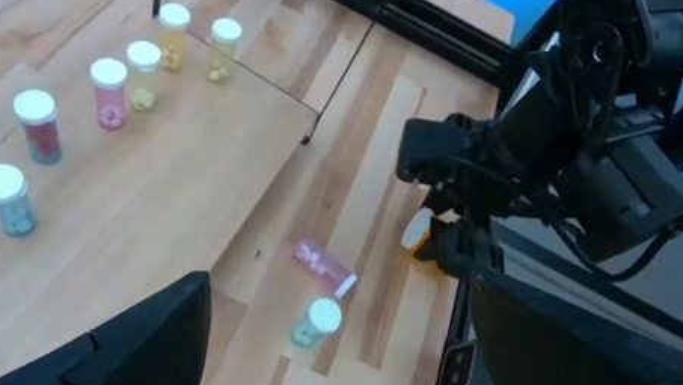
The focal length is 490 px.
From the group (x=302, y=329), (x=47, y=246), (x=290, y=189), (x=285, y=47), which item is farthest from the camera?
(x=285, y=47)

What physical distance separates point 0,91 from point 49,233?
0.185 metres

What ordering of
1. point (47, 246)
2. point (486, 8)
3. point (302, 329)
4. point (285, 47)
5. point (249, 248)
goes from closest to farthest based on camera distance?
1. point (47, 246)
2. point (302, 329)
3. point (249, 248)
4. point (285, 47)
5. point (486, 8)

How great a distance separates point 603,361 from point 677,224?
30.9 cm

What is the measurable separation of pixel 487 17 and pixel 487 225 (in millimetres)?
492

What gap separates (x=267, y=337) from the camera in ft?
1.355

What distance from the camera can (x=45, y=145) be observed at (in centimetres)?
34.8

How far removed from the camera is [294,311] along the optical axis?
1.426 ft

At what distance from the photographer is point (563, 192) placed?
1.188 ft

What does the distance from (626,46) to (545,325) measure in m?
0.282

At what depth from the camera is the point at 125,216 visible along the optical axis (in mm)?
373

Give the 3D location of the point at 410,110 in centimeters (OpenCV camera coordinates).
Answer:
(8.5, -10.1, 62.3)

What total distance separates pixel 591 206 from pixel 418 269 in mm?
200

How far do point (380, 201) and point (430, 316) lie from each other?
0.130 metres

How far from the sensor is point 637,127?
33.4cm

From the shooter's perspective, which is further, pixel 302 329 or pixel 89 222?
pixel 302 329

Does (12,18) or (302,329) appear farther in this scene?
(12,18)

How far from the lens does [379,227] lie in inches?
20.31

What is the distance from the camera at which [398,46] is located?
2.231 ft

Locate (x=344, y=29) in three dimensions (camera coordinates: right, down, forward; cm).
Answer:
(0.2, -21.6, 65.7)

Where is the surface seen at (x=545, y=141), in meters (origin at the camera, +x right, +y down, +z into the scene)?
(0.145, -0.037, 0.367)

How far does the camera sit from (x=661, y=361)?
0.068m

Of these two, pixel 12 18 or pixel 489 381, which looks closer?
pixel 489 381
